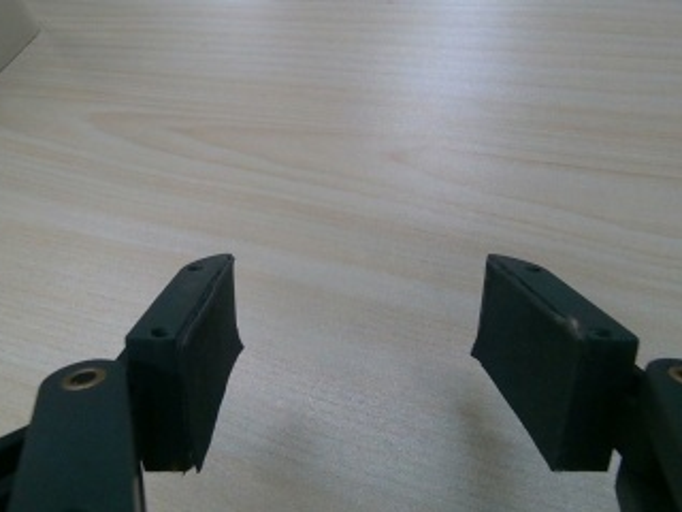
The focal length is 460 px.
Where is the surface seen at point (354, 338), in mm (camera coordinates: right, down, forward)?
(4, 24, 137)

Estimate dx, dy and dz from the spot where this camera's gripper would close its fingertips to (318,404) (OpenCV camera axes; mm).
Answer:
(-9, 34, 14)

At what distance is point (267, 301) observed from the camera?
147mm

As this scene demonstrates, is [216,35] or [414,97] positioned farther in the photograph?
[216,35]

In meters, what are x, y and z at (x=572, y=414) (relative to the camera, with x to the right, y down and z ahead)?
(0.035, 0.024, 0.072)

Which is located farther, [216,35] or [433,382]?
[216,35]

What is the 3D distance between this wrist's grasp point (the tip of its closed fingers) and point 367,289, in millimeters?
34

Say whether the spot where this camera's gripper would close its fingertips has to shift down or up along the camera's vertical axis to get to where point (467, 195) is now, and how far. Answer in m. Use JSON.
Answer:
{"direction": "up", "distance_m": 0.028}

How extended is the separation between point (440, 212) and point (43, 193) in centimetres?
16.1

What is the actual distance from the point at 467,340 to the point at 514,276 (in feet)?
0.16

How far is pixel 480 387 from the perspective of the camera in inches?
4.94

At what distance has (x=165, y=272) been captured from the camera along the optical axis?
0.16m

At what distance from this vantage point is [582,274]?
143 mm

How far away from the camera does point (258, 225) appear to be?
0.17 metres

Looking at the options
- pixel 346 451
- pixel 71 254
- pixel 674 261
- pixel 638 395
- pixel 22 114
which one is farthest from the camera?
pixel 22 114

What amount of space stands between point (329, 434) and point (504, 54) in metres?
0.18

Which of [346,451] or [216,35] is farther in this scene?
[216,35]

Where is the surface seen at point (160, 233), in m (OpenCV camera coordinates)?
(-0.066, -0.008, 0.168)

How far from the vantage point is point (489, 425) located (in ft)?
0.39

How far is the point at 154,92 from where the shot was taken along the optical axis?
0.22 metres

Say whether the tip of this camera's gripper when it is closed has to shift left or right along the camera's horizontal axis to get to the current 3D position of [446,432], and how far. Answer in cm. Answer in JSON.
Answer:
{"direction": "right", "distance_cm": 2.4}

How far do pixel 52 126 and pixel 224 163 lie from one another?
9.8 cm

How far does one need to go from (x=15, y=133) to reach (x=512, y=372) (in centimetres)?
24.0

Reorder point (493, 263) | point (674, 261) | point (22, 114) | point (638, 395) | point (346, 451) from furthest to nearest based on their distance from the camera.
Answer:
point (22, 114) → point (674, 261) → point (346, 451) → point (493, 263) → point (638, 395)

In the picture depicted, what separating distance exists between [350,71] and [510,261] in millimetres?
150

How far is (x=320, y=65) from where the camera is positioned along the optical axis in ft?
0.72

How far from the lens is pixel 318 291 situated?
14.7 centimetres
